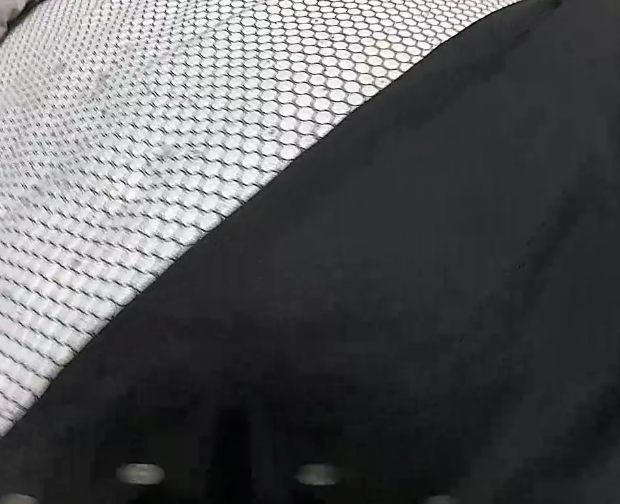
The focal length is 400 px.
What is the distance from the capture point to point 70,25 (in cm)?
24.4

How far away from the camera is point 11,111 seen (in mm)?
201

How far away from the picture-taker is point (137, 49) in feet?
0.698

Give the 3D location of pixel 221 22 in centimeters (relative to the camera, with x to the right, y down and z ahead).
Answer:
(-4.8, -14.4, 21.9)

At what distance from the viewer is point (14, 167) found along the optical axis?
17.5 cm

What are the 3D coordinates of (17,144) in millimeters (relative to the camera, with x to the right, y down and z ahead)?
(-164, -69, 184)

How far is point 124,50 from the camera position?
0.701ft

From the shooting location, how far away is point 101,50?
217 millimetres

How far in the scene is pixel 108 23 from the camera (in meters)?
0.236

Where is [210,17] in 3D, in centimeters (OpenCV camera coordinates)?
(-5.5, -15.2, 22.3)

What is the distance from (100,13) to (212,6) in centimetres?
10.0

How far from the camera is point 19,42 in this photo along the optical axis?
0.245 metres

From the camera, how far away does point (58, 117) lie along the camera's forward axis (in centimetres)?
19.1
